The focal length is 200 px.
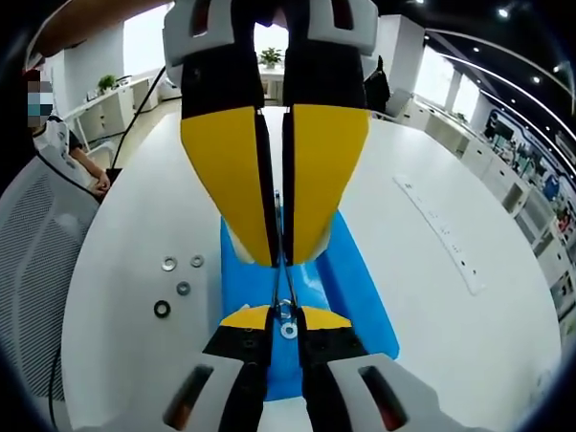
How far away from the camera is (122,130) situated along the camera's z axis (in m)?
2.15

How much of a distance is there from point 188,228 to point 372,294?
0.22 metres

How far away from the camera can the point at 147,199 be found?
0.863ft

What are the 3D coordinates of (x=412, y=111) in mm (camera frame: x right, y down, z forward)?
(1899, -1595, 2351)

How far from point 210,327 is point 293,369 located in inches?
3.29

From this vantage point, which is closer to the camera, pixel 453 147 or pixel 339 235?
pixel 339 235

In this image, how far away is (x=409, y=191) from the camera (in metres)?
0.36

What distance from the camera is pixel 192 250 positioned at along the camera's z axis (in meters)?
0.21

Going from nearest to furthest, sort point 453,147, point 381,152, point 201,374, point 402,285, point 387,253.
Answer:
point 201,374 → point 402,285 → point 387,253 → point 381,152 → point 453,147

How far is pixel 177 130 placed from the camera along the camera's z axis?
0.46 meters

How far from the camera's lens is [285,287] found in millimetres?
196

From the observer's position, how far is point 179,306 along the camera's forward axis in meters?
0.17

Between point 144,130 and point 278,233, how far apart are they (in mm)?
3250

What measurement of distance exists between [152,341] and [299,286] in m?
0.16

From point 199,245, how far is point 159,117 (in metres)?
3.57

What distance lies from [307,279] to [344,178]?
0.17 meters

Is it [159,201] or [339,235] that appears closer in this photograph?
[339,235]

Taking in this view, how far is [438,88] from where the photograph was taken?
3.07m

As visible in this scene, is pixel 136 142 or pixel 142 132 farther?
pixel 142 132

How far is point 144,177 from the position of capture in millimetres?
300

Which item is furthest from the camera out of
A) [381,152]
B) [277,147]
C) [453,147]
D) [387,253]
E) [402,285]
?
[453,147]

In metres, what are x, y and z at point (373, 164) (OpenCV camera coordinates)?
(0.192, -0.115, 0.417)

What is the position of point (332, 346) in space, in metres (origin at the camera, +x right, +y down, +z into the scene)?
(0.018, 0.052, 0.067)
